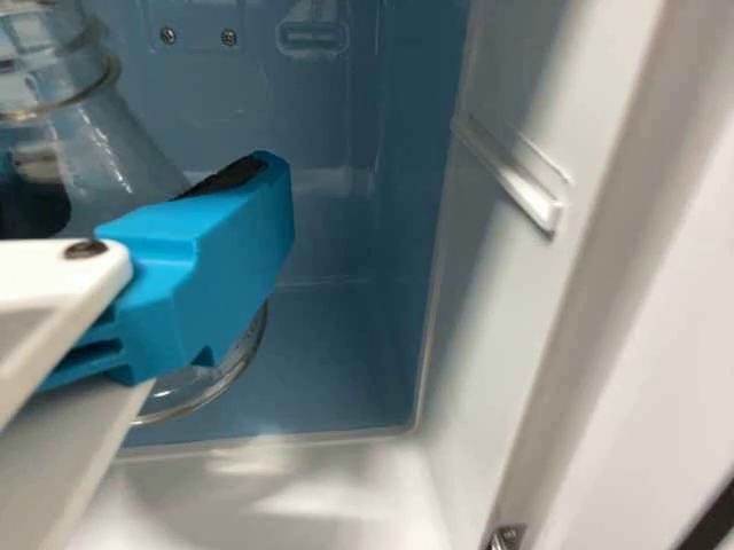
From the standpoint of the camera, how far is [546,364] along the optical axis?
12.3 centimetres

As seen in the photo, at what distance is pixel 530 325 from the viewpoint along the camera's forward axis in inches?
4.89

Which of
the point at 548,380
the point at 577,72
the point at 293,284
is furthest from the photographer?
the point at 293,284

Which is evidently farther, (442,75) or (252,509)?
(252,509)

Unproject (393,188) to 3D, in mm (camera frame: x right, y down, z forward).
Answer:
(17, -47, 270)

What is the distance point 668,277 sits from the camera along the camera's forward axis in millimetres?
99

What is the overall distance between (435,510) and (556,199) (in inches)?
6.06

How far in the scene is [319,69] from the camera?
0.283m

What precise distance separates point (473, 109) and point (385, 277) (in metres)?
0.160

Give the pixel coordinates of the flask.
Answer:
(69, 138)

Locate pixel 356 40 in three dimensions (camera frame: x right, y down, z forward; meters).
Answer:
(-0.003, -0.129, 0.276)

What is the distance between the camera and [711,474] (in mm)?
102

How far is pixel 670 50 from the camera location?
3.27 inches

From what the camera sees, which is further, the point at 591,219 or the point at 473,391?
the point at 473,391

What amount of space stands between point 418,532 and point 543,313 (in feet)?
0.443

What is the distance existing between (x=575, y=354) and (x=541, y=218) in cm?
3.5

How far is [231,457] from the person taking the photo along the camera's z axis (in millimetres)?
234

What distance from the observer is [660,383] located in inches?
4.20
